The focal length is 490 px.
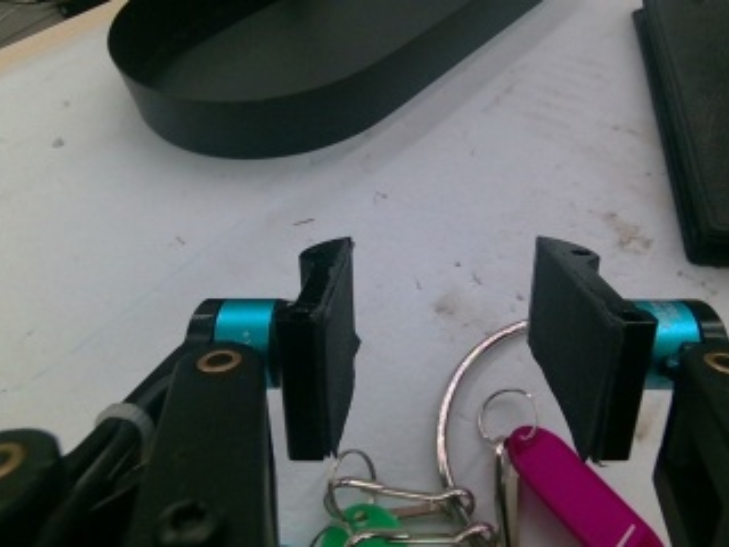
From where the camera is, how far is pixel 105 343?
0.572 feet

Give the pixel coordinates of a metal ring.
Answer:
(459,377)

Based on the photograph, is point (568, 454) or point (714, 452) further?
point (568, 454)

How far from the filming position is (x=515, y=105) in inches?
9.12

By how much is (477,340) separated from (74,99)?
248 mm

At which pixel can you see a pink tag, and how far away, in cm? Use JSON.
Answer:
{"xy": [572, 497], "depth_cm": 12.0}

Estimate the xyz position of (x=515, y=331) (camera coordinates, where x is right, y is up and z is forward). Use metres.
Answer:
(0.050, -0.019, 0.159)

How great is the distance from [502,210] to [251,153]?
11.2cm

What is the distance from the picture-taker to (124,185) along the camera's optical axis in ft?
0.734

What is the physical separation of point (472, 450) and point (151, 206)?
0.162 meters

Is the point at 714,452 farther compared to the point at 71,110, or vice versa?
the point at 71,110

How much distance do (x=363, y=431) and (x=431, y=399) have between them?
23 mm

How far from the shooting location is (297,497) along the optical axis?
0.137m

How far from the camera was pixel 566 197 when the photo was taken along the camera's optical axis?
0.633 feet

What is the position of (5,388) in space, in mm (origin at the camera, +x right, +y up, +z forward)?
(-116, -37, 168)

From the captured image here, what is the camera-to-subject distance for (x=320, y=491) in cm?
13.7

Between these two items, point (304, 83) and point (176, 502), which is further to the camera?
point (304, 83)

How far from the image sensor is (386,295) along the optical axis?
0.174 m

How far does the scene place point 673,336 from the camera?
0.076 metres
